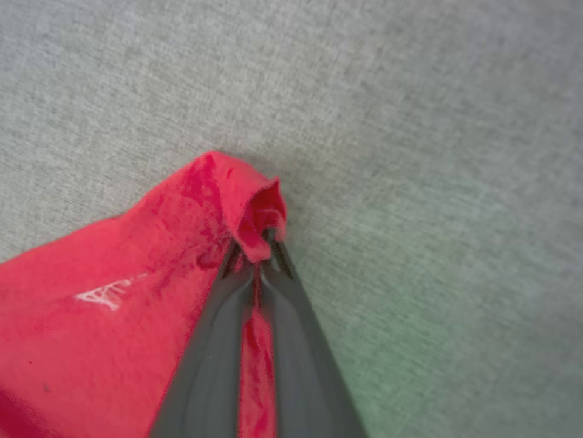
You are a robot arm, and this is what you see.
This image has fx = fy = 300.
The range from the camera to the spot at <521, 134> is 8.6 cm.
The vector from the spot at <521, 134> to the spot at <14, 325> has a length of 17.5 cm.
The distance from the spot at <190, 225> to the spot at <430, 79> is 7.8 cm.
The distance between the lens and the spot at <190, 225> is 8.8 cm.
